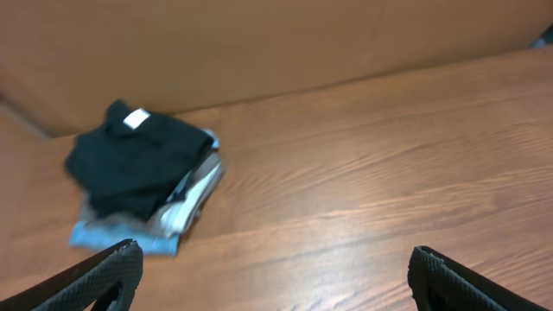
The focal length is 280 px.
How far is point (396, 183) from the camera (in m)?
0.648
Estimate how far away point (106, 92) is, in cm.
67.8
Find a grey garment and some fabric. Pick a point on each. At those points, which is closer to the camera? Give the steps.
Grey garment: pixel (158, 227), depth: about 53.8 cm
Fabric: pixel (127, 163), depth: about 48.1 cm
Compare the depths: 48.1 < 53.8
Answer: fabric
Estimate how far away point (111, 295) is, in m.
0.081
